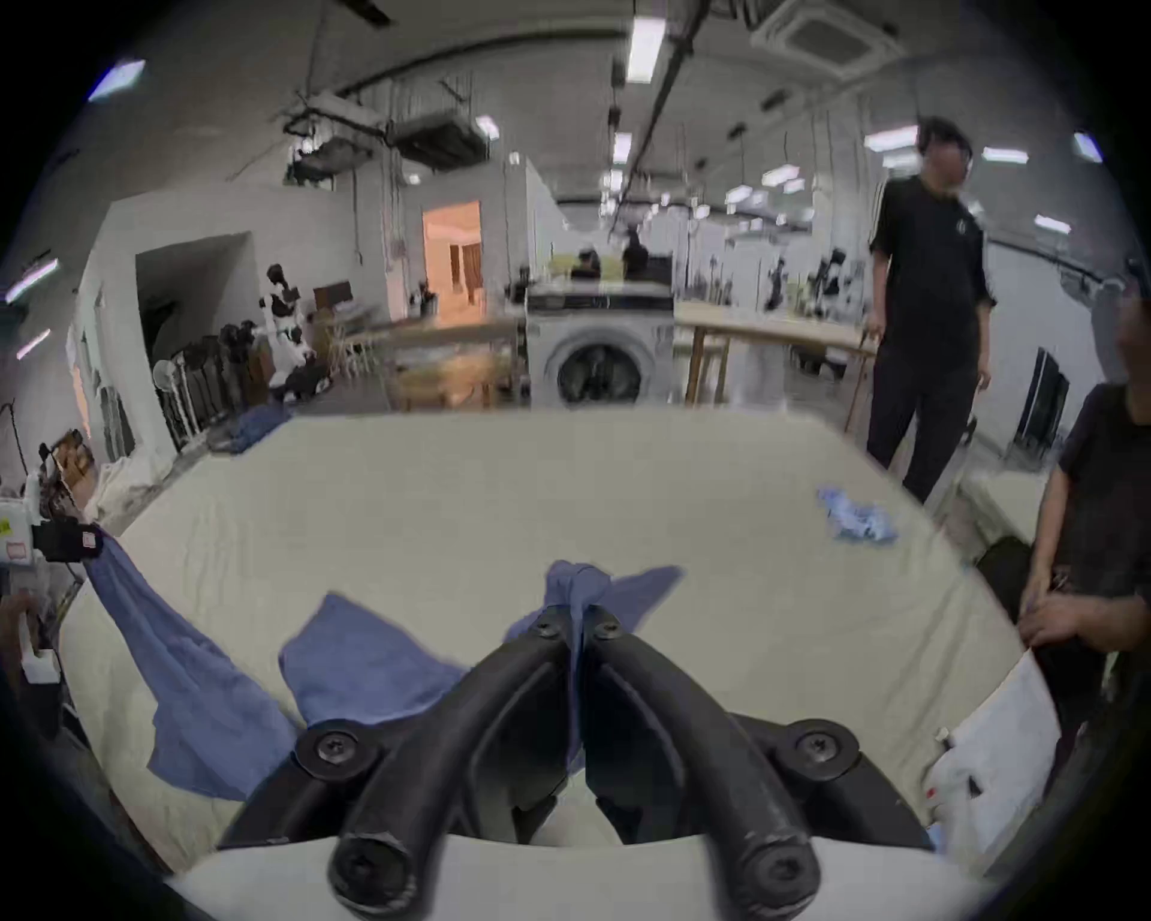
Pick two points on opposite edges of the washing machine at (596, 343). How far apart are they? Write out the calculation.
Actual size ≈ 57.5 cm
Edge pixels: (527, 343), (672, 343)
Size in the image = 672 − 527 = 145 px
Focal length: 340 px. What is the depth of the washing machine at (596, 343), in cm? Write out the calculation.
Distance = focal length × actual size ÷ size in the image = 340 × 57.5 ÷ 145 = 134.8 cm
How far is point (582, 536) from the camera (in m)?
0.476
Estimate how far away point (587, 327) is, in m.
1.246
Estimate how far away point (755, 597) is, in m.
0.364
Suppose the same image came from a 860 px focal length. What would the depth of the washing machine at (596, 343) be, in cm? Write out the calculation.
Distance = focal length × actual size ÷ size in the image = 860 × 57.5 ÷ 145 = 341.0 cm
